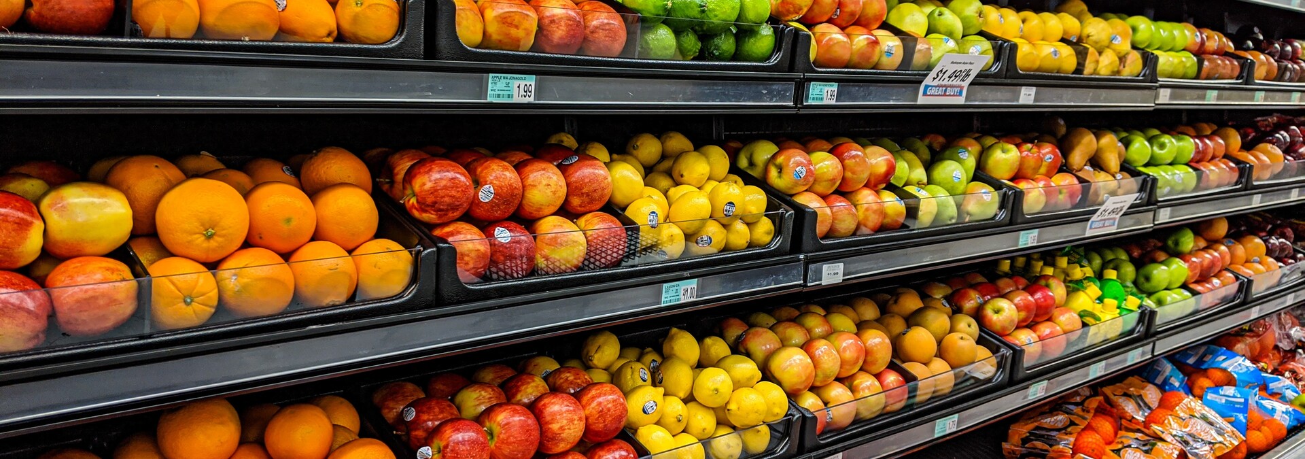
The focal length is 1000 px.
Is the spot at pixel (15, 345) in front of the spot at pixel (418, 57), as seen from the camera? yep
Looking at this photo, what's the depth of the orange at (202, 219) (inches)? 33.4
What distance separates the orange at (202, 219) from the spot at pixel (418, 57) (inches)? 9.1
Distance between the spot at pixel (44, 234) and the spot at pixel (401, 264) please
(in inches) 11.2
From the camera, how far is the spot at pixel (401, 264) (inches)? 36.2
does the spot at pixel (44, 234) exceed 23 inches in distance from the camera yep
